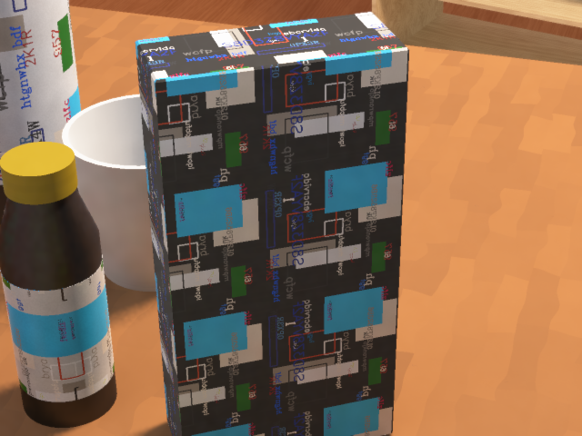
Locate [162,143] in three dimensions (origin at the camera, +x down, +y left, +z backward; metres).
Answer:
(-0.026, 0.045, -0.415)

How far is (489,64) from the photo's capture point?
861 millimetres

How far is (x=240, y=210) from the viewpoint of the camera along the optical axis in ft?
1.436

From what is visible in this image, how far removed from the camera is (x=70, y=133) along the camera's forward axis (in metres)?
0.601

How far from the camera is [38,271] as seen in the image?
0.481 meters

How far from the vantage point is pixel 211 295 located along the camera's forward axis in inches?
17.84

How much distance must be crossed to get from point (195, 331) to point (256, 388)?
4.1 centimetres

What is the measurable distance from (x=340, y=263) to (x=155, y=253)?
0.244 feet

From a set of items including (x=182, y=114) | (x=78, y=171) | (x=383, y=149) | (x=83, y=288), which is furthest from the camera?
(x=78, y=171)

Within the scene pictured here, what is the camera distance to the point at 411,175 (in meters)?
0.719

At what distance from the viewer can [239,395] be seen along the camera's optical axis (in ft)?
1.581

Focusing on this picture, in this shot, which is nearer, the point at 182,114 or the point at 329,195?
the point at 182,114

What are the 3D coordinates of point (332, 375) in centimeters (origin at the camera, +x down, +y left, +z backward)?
(6.6, -1.7, -49.1)

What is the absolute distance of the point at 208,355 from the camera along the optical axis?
1.533ft

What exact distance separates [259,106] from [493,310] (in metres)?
0.229

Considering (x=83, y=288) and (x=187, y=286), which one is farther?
(x=83, y=288)

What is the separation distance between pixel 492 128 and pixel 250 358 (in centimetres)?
35.3

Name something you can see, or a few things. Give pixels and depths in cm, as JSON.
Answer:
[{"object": "bottle", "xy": [55, 289], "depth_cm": 48.7}]
